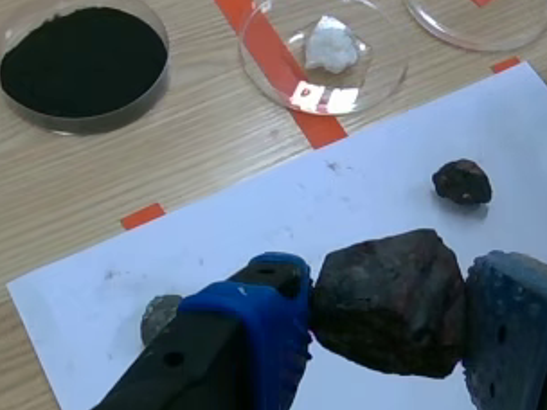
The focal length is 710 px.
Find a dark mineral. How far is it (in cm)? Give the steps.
Pixel: (459, 182)
Edges: (435, 191), (487, 178)
Span in pixels = √((487 − 435)² + (191 − 178)²) = 54 px
True span ≈ 2.5 cm
Depth = focal length × true span ÷ span in pixels = 710 × 2.5 ÷ 54 = 32.9 cm
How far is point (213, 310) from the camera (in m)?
0.117
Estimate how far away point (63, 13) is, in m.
0.377
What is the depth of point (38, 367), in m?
0.295
